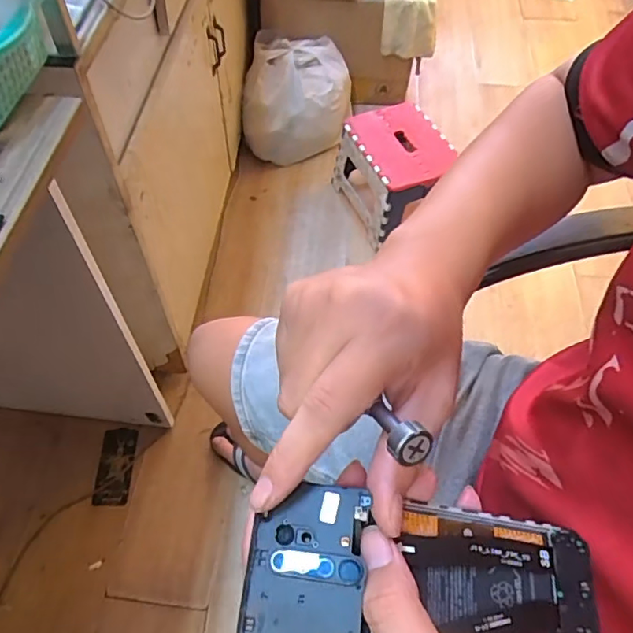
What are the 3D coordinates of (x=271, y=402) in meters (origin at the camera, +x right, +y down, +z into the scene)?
(-0.049, 0.091, 0.565)

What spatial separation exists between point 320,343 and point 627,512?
0.185 m

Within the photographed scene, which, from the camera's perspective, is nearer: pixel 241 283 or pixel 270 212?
pixel 241 283

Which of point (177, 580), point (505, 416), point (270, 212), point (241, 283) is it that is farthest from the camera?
point (270, 212)

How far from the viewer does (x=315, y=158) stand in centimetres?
158.6

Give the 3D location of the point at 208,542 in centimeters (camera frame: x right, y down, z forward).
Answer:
(-20.3, 42.1, 98.7)

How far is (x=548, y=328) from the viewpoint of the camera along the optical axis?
130.7cm

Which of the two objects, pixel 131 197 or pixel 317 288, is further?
pixel 131 197

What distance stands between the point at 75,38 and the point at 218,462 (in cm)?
77.1

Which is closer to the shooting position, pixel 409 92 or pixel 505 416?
pixel 505 416

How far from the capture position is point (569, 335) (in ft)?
4.327

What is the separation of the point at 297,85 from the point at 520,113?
3.801ft

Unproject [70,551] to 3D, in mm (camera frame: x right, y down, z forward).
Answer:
(-458, 437, 967)

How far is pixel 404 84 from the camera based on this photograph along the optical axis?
5.548ft

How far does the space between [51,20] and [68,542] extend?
86.1 centimetres

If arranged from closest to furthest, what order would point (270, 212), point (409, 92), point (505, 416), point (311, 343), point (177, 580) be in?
point (311, 343) < point (505, 416) < point (177, 580) < point (270, 212) < point (409, 92)

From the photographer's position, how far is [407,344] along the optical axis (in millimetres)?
238

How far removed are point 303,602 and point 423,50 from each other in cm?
160.8

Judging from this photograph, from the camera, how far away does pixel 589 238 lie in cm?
54.7

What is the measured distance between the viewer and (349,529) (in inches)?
9.10

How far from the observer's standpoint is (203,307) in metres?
1.322

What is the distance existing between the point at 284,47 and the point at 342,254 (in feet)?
1.974

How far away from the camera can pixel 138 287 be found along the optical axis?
2.905 feet
